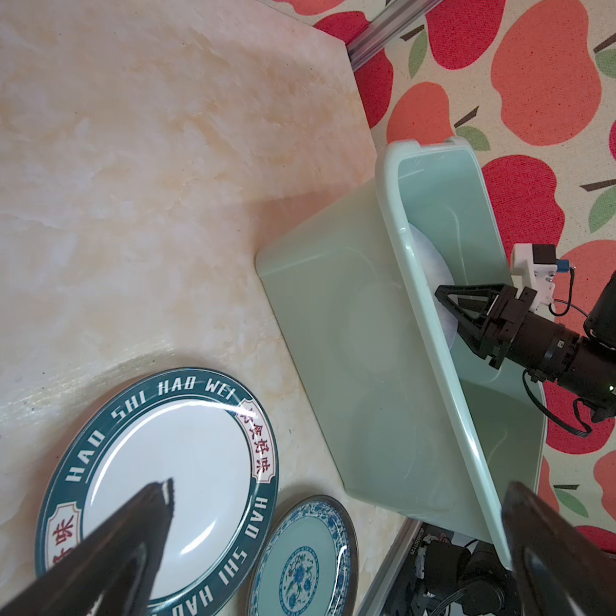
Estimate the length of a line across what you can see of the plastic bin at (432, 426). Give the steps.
Real size ≈ 29.9 cm
Opposite edges: (359, 188), (457, 530)
Size in the image = √((457 - 359)² + (530 - 188)²) = 356 px
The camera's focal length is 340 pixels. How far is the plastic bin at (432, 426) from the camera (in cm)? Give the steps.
Depth = focal length · real size / size in the image = 340 · 29.9 / 356 = 28.6 cm
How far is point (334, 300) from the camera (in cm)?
32.1
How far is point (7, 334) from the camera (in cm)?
22.0
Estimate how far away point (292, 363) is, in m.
0.395
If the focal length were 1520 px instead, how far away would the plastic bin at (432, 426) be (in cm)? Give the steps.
Depth = focal length · real size / size in the image = 1520 · 29.9 / 356 = 127.7 cm
